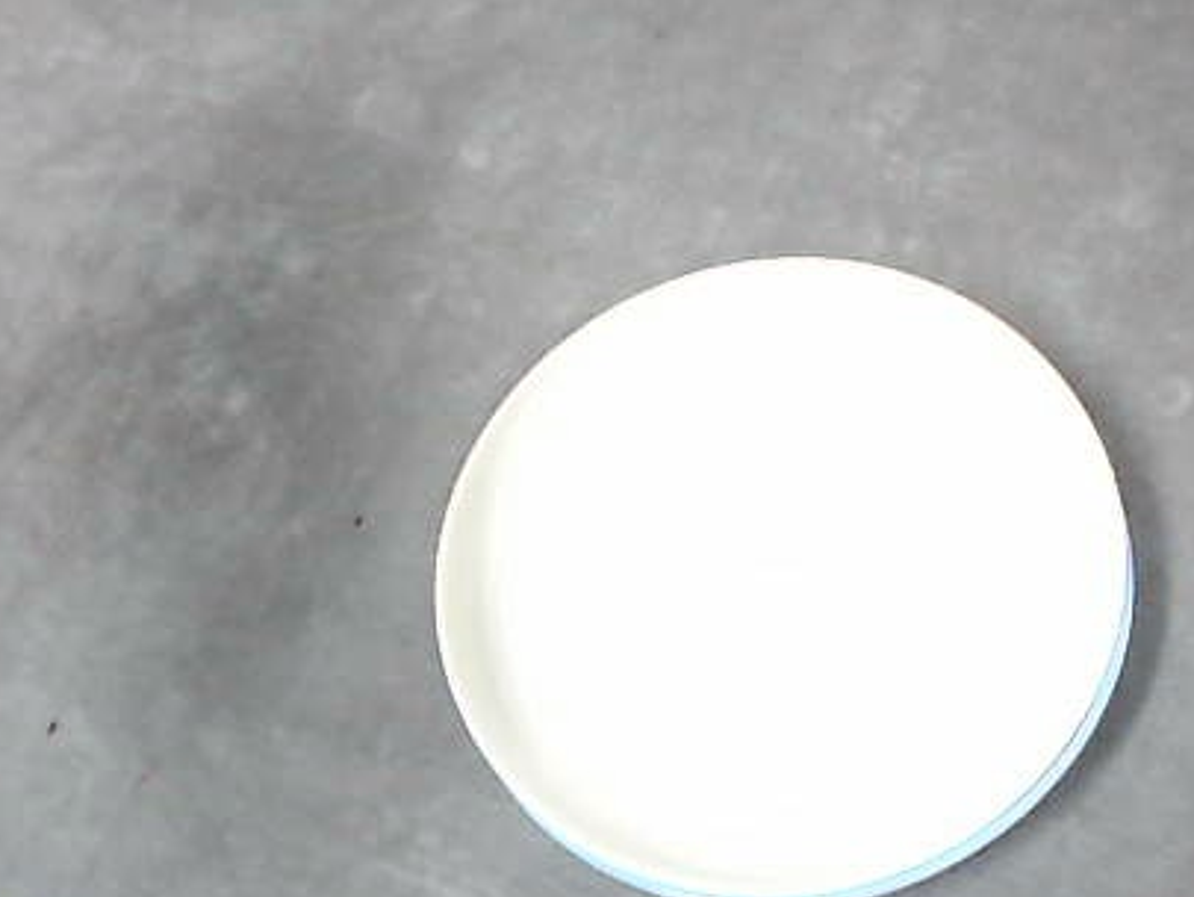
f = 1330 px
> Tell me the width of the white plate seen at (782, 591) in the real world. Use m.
0.202 metres
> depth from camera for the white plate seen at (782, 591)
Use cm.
41.6 centimetres
